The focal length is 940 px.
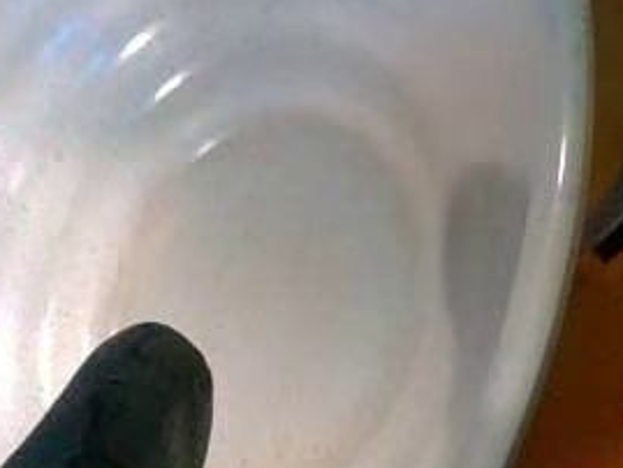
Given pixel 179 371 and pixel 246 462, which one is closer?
pixel 179 371

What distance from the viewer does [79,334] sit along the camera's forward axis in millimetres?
192

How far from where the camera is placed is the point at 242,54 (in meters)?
0.178

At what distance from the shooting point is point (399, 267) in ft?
0.492

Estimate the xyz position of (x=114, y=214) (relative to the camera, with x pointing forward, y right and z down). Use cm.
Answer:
(19.3, -4.0, -0.4)

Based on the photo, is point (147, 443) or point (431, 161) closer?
point (147, 443)

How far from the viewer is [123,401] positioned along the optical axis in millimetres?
84

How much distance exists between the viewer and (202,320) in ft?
0.581

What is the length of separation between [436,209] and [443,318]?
0.017 m

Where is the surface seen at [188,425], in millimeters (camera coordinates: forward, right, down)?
(93, -12, 19)

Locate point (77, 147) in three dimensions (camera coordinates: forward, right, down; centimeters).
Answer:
(19.4, -4.8, -1.8)

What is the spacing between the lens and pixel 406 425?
0.461ft

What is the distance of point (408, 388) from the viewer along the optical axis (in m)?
0.142

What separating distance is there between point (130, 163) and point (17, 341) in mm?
43

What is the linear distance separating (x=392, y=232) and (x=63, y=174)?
7.8 cm

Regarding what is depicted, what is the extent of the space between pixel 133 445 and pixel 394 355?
0.238ft

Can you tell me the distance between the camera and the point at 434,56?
144 mm

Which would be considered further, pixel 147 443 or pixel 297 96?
pixel 297 96

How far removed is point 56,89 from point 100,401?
4.78 inches

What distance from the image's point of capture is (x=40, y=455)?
76mm

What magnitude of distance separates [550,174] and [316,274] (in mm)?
74
